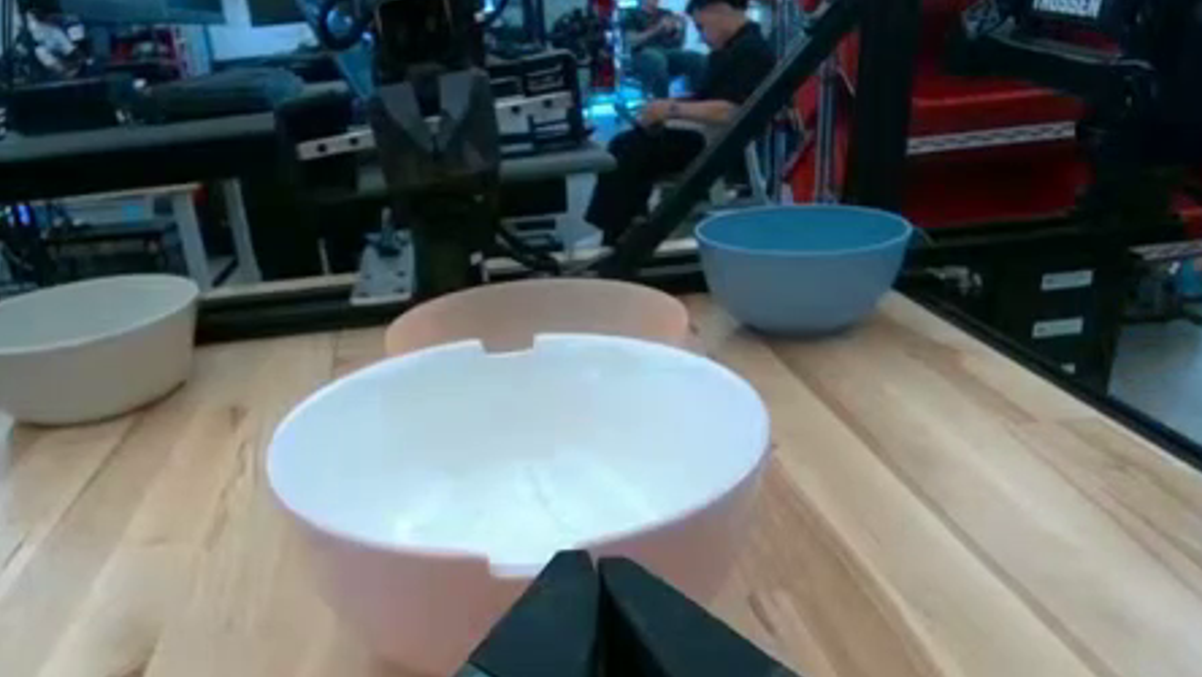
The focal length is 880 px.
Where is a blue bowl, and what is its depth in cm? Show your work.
Position in the image: (802, 261)
Edges: (705, 269), (900, 269)
Apparent size = 900 - 705 = 195 px
Actual size ≈ 13.3 cm
Depth = focal length × actual size / apparent size = 880 × 13.3 / 195 = 60.0 cm
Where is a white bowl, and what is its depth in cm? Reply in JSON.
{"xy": [74, 350], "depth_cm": 55.8}
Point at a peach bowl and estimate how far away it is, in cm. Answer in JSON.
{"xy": [507, 312], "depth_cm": 59.2}
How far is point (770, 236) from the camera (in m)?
0.693
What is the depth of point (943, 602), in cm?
35.3
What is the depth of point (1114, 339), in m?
0.803
